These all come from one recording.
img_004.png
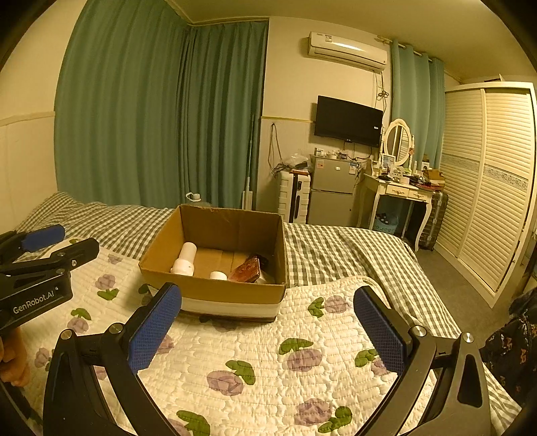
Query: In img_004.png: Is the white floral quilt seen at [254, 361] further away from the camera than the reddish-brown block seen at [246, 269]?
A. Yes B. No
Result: B
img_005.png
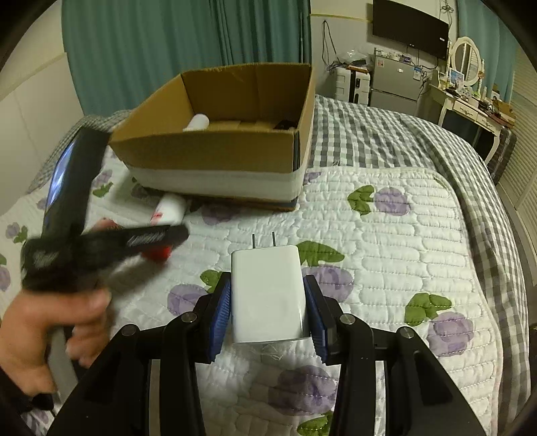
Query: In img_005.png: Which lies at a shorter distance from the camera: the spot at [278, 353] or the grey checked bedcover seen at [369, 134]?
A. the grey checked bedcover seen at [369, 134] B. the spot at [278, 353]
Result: B
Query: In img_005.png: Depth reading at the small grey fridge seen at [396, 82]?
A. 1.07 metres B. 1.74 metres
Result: A
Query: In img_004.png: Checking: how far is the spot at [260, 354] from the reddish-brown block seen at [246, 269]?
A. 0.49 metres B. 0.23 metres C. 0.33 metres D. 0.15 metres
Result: D
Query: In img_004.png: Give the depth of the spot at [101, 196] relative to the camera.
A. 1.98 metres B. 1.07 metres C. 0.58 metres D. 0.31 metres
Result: B
